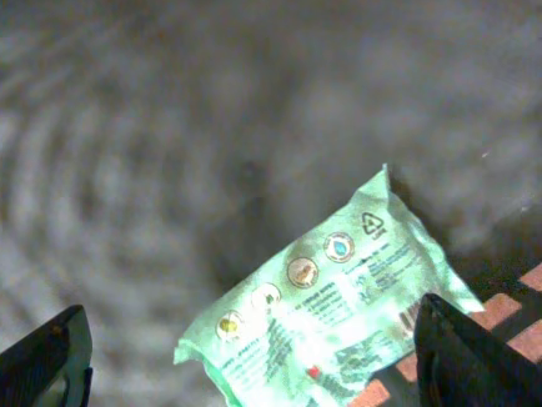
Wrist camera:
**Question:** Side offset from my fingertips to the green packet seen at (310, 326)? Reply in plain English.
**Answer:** The off-center distance of the green packet seen at (310, 326) from the gripper centerline is 1.0in right.

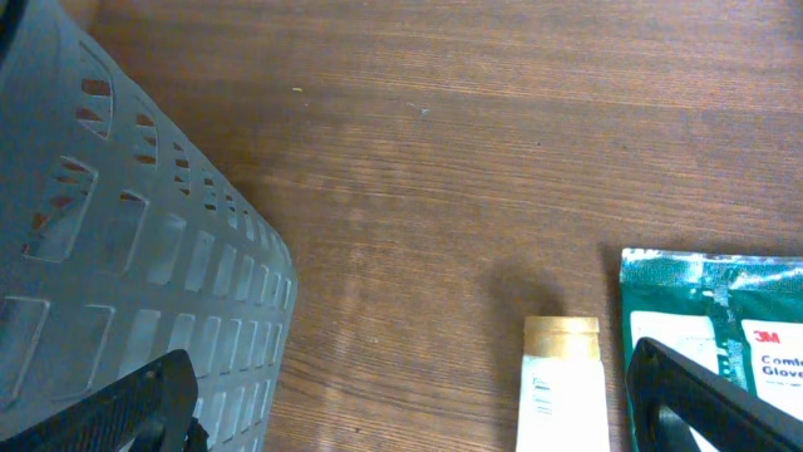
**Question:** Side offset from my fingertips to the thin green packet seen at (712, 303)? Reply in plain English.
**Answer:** The off-center distance of the thin green packet seen at (712, 303) from the gripper centerline is 8.5in right.

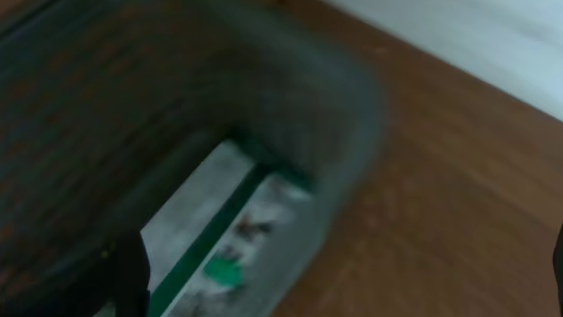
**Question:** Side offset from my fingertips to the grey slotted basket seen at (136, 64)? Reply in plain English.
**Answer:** The off-center distance of the grey slotted basket seen at (136, 64) from the gripper centerline is 8.4in left.

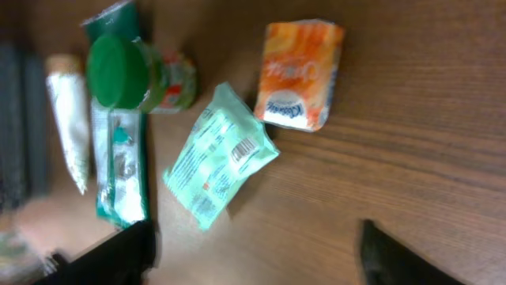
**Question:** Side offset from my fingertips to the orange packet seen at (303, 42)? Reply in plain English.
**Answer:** The off-center distance of the orange packet seen at (303, 42) from the gripper centerline is 1.4in right.

